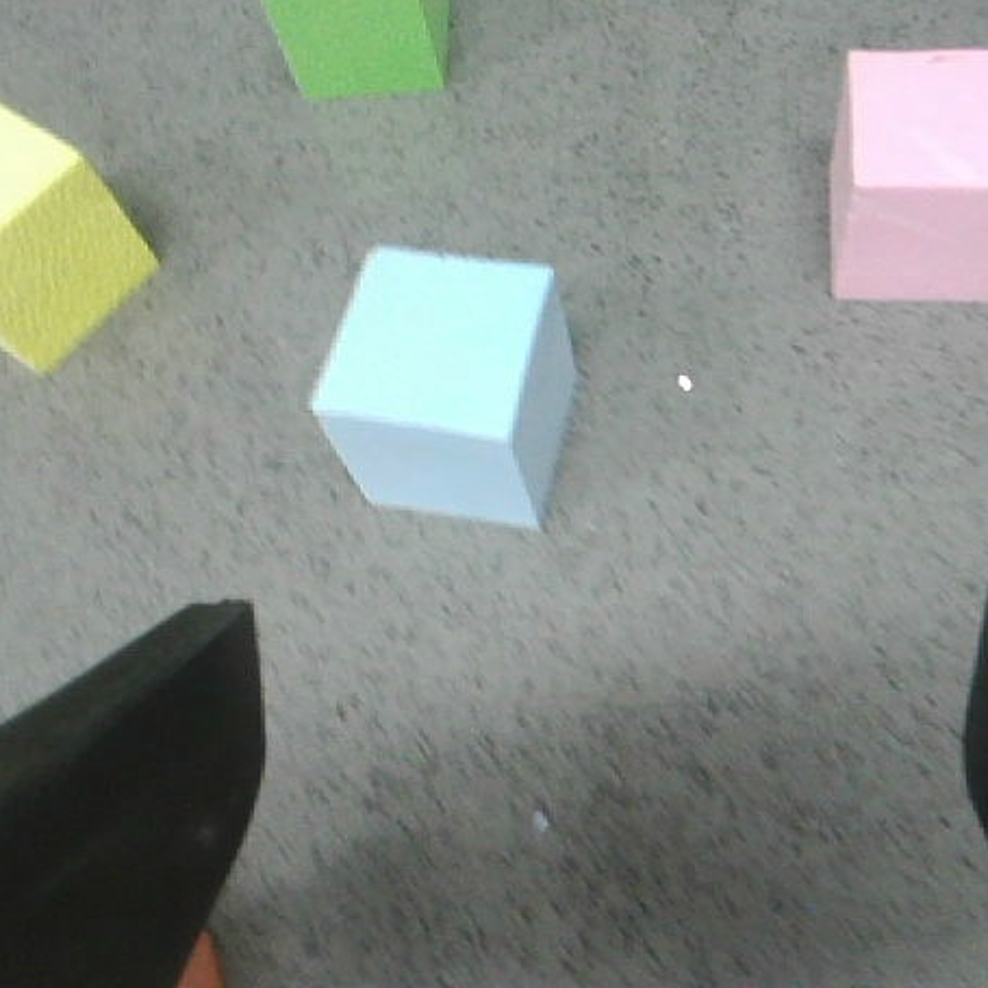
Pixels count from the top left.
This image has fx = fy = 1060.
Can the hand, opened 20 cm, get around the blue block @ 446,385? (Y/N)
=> Y
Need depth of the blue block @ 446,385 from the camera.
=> 30.5 cm
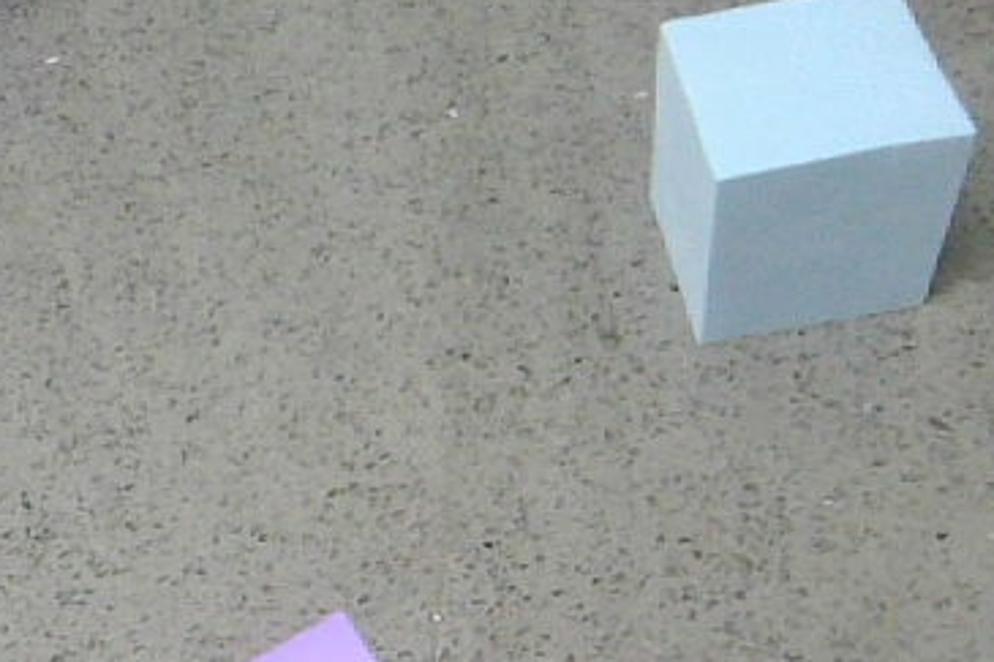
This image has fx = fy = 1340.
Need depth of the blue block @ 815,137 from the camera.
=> 32.4 cm
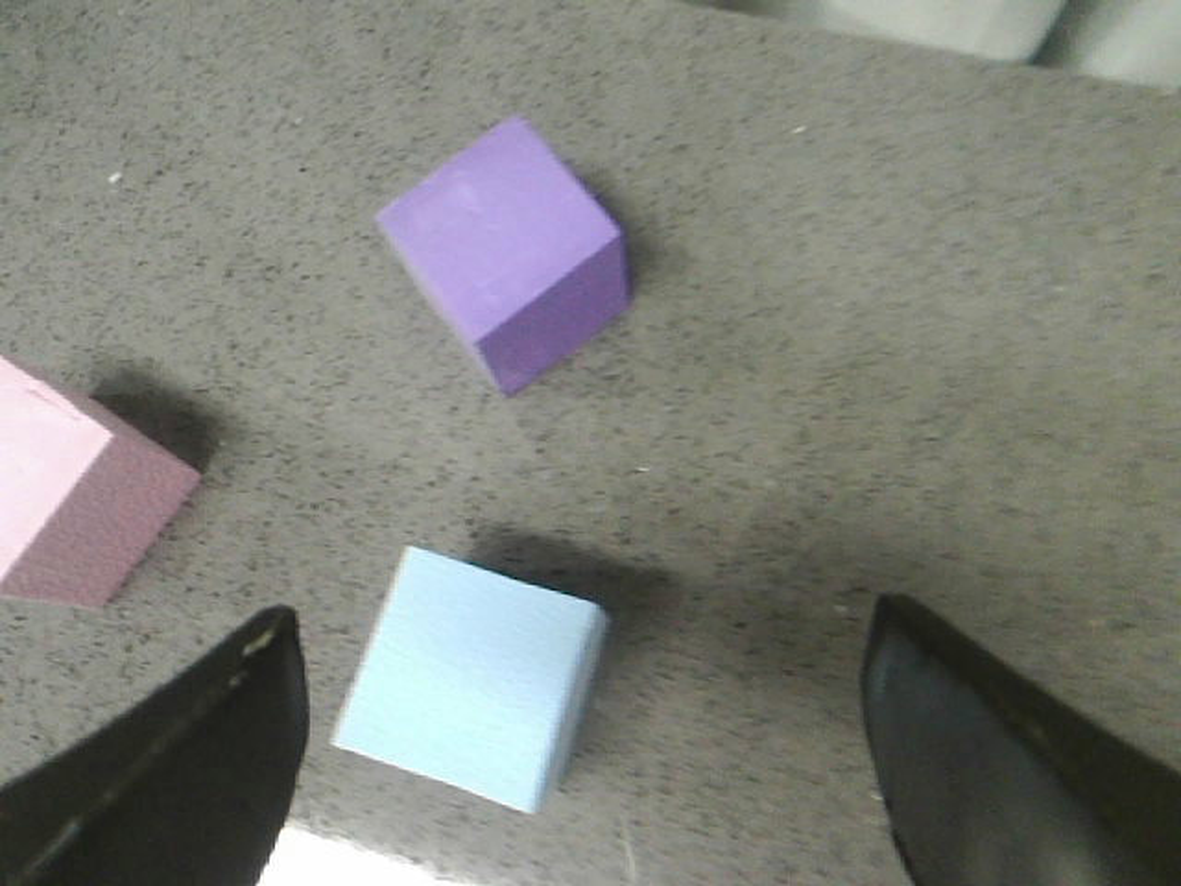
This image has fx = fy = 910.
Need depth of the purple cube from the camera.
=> 29.5 cm
